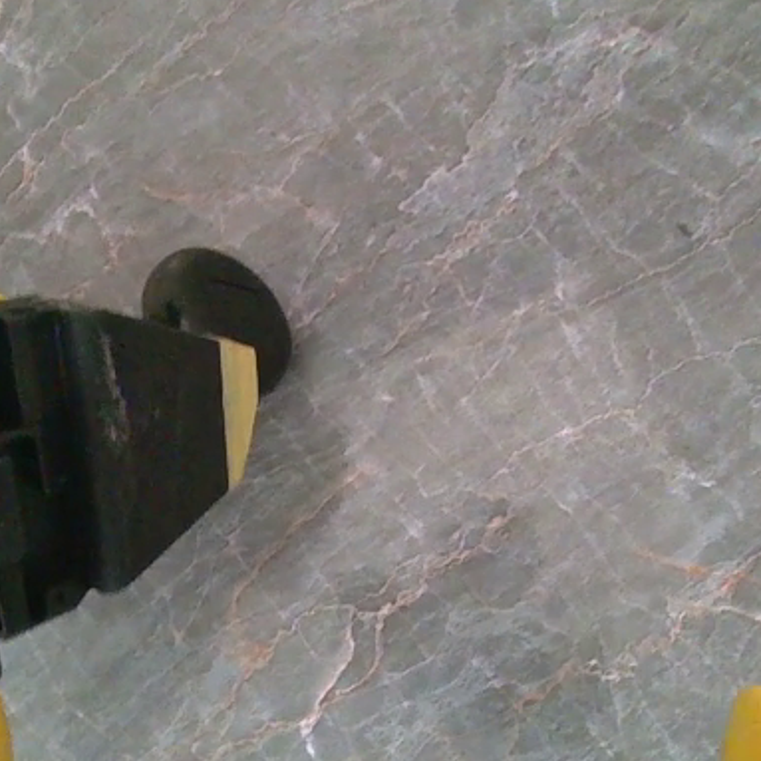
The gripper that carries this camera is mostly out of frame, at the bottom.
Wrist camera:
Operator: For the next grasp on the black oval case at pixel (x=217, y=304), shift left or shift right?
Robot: Left.
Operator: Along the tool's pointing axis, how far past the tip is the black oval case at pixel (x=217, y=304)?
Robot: About 14.4 centimetres.
